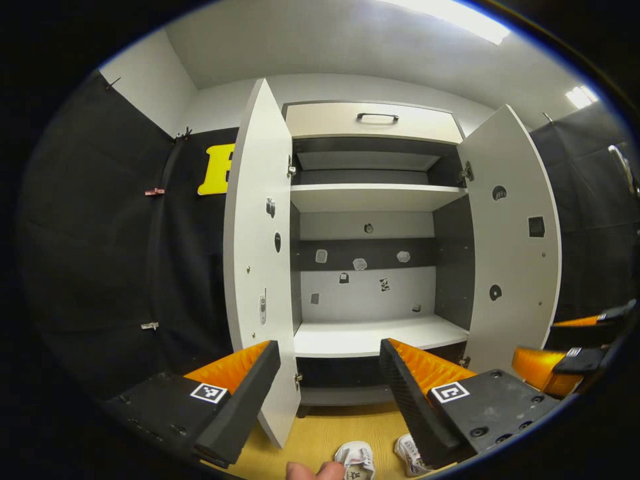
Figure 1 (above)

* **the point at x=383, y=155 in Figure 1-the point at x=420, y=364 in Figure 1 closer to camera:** the point at x=420, y=364 in Figure 1
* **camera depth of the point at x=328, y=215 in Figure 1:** 759 mm
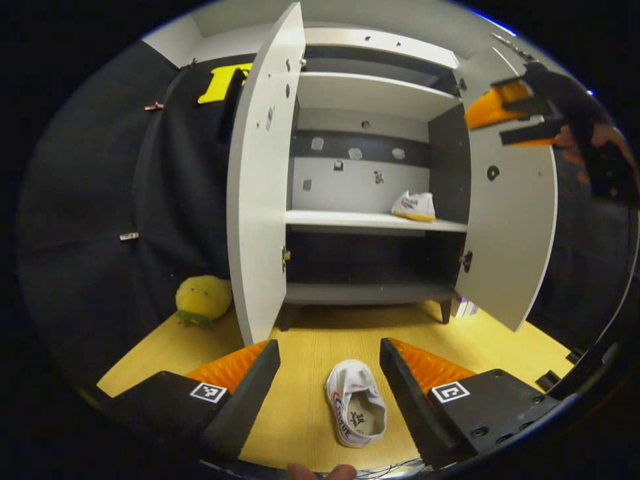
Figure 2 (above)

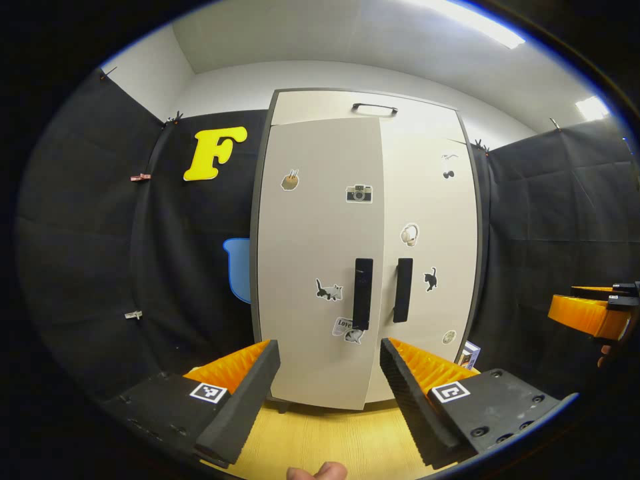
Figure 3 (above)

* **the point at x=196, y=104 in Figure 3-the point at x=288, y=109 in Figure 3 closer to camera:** the point at x=288, y=109 in Figure 3
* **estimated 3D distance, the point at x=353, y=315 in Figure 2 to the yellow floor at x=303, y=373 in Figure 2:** 280 mm
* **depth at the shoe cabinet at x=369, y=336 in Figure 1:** 540 mm
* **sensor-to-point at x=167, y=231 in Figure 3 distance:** 761 mm
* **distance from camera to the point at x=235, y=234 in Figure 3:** 828 mm
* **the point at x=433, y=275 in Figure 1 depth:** 710 mm
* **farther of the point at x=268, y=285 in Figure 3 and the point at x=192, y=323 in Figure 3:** the point at x=192, y=323 in Figure 3
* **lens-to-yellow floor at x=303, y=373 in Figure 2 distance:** 362 mm
